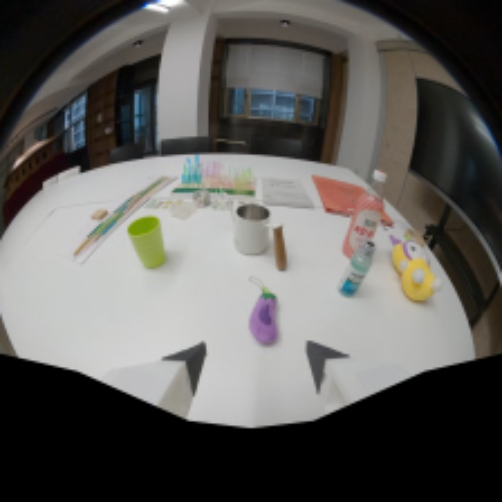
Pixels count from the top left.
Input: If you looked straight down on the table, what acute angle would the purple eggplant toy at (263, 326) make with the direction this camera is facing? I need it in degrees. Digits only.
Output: 4
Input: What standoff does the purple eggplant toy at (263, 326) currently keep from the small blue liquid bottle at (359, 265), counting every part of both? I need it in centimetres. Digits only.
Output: 13
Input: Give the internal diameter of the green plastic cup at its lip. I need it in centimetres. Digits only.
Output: 7
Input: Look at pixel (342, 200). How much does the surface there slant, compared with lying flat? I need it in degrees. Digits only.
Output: 0
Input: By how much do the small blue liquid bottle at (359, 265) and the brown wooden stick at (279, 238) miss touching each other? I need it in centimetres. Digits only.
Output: 11
